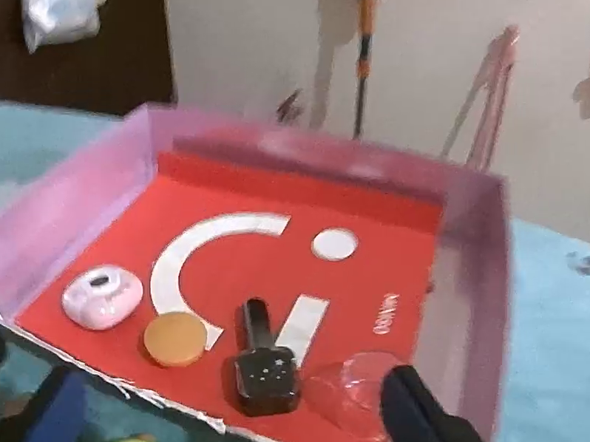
If the camera swivels sideways, in which direction, right or left, is the pink tray seen at (497, 301) lost before it is ever centred?
[A] left
[B] right
Answer: A
Is there more horizontal room between the pink tray seen at (497, 301) and the right edge of the photo than between it and the left edge?
[A] yes
[B] no
Answer: B
